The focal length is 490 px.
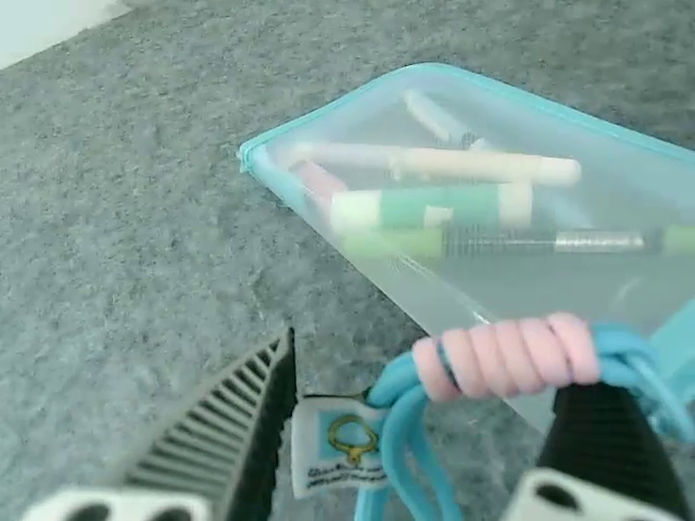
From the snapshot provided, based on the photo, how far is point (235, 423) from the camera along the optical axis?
8.9cm

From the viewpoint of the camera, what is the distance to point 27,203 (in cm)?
24.8

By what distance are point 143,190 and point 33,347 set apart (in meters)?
0.09

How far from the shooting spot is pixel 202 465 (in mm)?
80

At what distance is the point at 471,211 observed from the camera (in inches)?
7.54

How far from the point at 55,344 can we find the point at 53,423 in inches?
1.28

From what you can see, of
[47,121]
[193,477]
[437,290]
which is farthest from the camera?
[47,121]

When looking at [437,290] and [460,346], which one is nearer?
[460,346]

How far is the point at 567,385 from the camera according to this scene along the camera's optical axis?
99 mm

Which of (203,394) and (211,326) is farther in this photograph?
(211,326)

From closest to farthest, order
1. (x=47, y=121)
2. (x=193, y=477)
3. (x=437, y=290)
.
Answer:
(x=193, y=477) < (x=437, y=290) < (x=47, y=121)

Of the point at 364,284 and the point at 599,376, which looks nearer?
the point at 599,376

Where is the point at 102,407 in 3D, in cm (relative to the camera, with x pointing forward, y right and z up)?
(20.1, -9.6, -6.2)

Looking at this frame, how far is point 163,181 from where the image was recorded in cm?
24.4

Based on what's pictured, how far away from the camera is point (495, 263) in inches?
7.21

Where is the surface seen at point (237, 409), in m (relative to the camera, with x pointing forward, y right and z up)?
(0.092, -0.019, -0.029)

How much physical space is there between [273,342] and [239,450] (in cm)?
3.5

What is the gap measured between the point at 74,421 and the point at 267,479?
143mm

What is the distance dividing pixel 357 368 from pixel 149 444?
0.387 ft

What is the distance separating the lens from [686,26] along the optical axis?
23.0cm

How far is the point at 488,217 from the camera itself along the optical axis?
0.623 feet

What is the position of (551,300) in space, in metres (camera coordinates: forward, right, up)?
(0.179, 0.076, -0.016)

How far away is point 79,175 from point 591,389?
248mm
